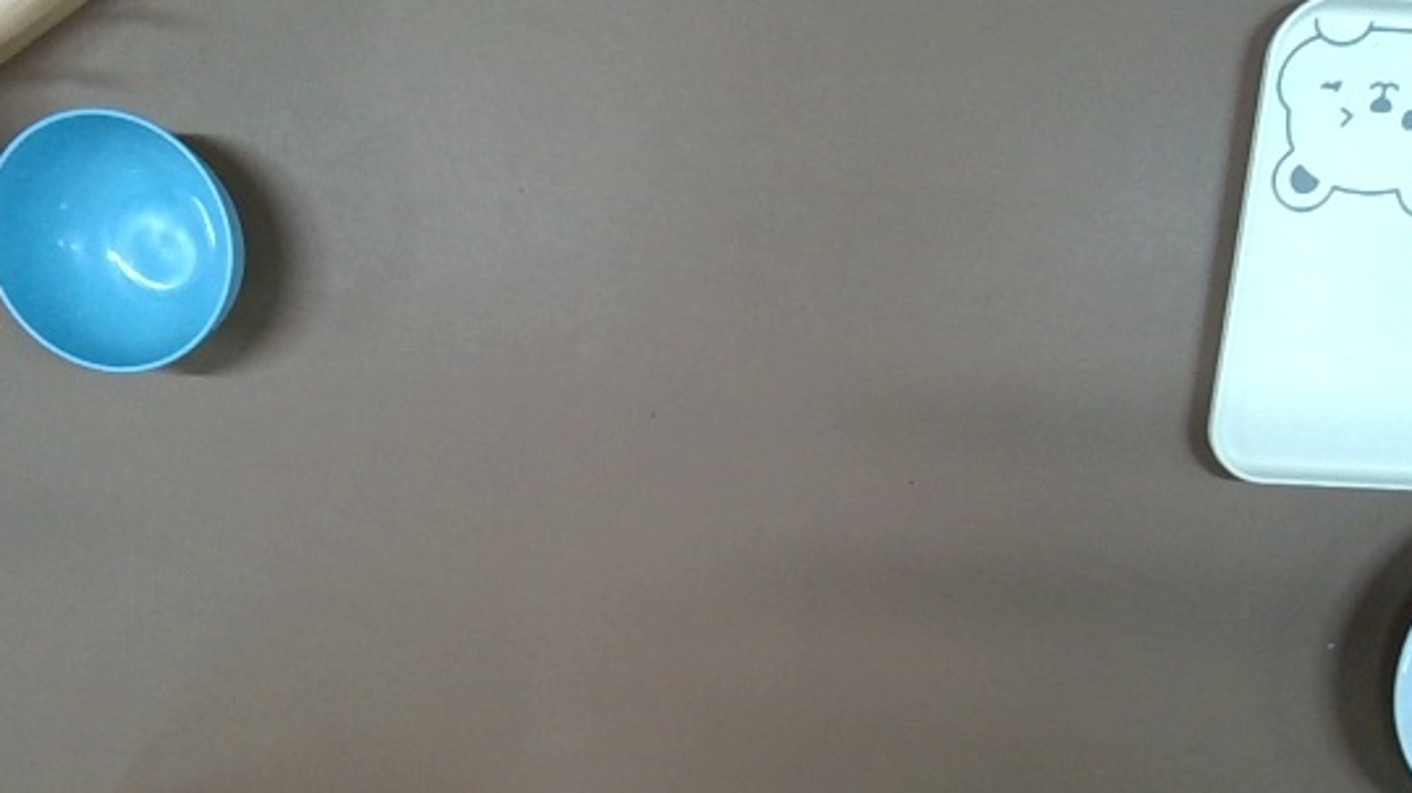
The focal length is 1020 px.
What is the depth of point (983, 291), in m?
0.579
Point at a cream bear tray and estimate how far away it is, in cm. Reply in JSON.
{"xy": [1374, 354], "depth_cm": 58.3}
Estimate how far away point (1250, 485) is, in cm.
60.0
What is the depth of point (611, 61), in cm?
55.6
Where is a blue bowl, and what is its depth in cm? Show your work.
Pixel: (108, 231)
Edge pixels: (24, 325), (194, 154)
Apparent size = √((194 - 24)² + (325 - 154)²) = 241 px
Physical size ≈ 13.5 cm
Depth = focal length · physical size / apparent size = 1020 · 13.5 / 241 = 57.1 cm
